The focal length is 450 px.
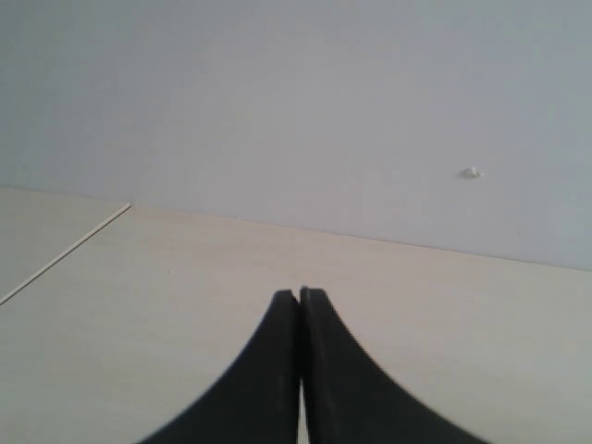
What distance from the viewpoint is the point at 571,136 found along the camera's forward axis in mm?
591

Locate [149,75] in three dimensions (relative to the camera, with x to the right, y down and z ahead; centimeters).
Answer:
(-20.3, -17.7, 64.2)

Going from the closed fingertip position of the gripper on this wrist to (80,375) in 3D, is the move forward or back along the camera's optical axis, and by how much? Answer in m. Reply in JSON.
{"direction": "forward", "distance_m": 0.290}

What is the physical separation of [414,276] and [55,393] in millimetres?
438

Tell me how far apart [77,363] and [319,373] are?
417 millimetres

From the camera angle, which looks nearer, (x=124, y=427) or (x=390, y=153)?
(x=124, y=427)

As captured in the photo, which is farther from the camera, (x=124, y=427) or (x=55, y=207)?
(x=55, y=207)

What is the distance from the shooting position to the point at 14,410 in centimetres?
36.9

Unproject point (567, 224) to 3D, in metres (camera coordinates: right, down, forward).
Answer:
(0.384, 0.032, 0.647)

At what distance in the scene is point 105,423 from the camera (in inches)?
14.40

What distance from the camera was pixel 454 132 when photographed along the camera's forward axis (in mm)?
613

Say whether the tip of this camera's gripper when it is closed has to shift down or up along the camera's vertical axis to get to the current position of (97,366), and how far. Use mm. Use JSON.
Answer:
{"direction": "down", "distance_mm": 120}

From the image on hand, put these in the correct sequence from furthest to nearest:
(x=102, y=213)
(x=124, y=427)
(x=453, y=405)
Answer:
(x=102, y=213) → (x=453, y=405) → (x=124, y=427)

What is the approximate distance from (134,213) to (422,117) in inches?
18.23

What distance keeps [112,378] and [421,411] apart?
40.7 cm

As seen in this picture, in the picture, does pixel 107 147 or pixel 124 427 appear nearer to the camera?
pixel 124 427

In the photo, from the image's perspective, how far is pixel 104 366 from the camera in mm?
422

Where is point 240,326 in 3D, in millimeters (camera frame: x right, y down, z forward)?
(-57, 134, 491)

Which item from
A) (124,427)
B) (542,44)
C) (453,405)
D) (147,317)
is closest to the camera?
(124,427)

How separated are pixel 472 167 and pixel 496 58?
5.74 inches

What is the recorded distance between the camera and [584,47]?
542mm

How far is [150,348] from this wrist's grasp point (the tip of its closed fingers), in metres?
0.38

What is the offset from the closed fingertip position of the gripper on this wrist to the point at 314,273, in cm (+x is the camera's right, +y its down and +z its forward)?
(2.5, 6.4, 48.6)

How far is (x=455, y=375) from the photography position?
44.8 centimetres

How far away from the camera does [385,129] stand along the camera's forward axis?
62.5 cm

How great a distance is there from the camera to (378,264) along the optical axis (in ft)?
2.11

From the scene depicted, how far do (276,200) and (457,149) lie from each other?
272 mm
